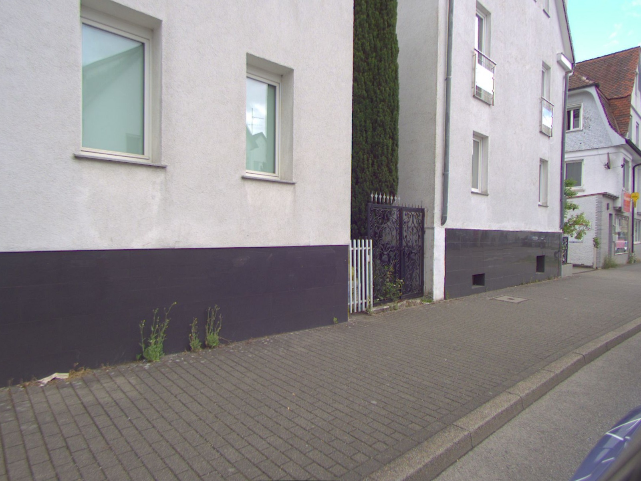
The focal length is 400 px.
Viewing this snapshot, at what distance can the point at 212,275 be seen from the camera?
4.53 metres

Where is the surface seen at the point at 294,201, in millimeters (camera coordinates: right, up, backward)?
(-361, 521, -5425)

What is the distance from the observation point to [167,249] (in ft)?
13.7

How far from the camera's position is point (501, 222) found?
10.6 m

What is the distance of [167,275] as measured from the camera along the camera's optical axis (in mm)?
4159

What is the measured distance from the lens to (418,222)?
8.54 m

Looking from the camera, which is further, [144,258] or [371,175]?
[371,175]

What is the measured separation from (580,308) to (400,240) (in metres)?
3.80

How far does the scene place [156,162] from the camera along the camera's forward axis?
4.02 metres

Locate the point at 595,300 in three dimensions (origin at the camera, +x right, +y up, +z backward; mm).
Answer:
(6102, -1284, -9202)

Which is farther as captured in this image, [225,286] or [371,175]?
[371,175]

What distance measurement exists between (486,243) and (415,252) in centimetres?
276

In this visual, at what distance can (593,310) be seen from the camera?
7990 mm

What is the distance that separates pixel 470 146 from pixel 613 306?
4.34m

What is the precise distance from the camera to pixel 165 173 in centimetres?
415

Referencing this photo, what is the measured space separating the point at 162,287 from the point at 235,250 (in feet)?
3.18

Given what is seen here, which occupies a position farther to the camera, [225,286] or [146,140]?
[225,286]

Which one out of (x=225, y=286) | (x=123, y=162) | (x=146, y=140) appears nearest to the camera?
(x=123, y=162)

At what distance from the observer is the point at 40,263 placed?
3.34 m

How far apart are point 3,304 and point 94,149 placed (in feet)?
5.29

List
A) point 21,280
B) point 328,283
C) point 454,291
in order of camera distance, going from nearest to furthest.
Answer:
1. point 21,280
2. point 328,283
3. point 454,291

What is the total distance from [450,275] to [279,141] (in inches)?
198

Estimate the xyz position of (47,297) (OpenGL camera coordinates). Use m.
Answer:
(-2.40, -0.48, -3.37)
